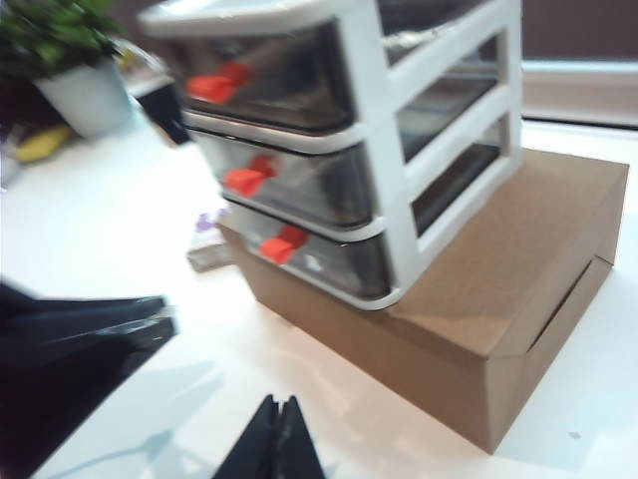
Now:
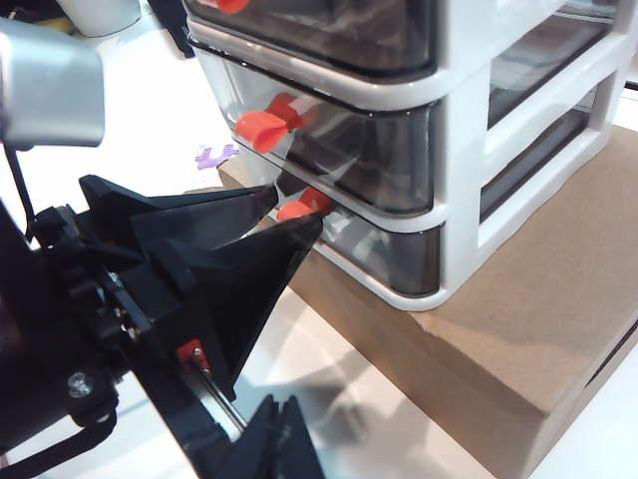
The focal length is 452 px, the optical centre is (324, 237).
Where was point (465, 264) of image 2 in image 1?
[411, 265]
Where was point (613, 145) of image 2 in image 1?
[526, 164]
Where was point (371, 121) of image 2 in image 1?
[318, 163]
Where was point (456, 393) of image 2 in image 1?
[426, 369]
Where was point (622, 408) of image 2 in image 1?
[572, 374]
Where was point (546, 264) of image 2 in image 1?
[478, 257]
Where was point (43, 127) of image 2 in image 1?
moved
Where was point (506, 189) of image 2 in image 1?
[441, 205]
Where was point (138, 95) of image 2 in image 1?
[137, 181]
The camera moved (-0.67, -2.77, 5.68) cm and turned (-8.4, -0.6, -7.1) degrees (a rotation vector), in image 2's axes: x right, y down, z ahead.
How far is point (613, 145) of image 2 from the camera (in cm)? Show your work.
Same point in image 1: (526, 164)
Lens distortion: small
Corrected for the turn = (526, 164) rotated by (8.4, 0.6, 7.1) degrees = (550, 121)
Parallax in x = 550 - 613 = -63 px
Pixels from centre = 550 - 324 = 226 px
Depth = (focal length · move right - pixels from centre · move ahead) / parallax = (452 · (-0.67) - 226 · 5.68) / (-63) = (-302.84 - 1283.68) / (-63) = -1586.52 / (-63) = 25.2 cm
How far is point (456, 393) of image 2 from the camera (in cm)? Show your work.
Same point in image 1: (426, 369)
Lens distortion: small
Corrected for the turn = (426, 369) rotated by (8.4, 0.6, 7.1) degrees = (415, 311)
Parallax in y = 311 - 393 = -82 px
Pixels from centre = 311 - 237 = 74 px
Depth = (focal length · move down - pixels from centre · move ahead) / parallax = (452 · (-2.77) - 74 · 5.68) / (-82) = (-1252.04 - 420.32) / (-82) = -1672.36 / (-82) = 20.4 cm
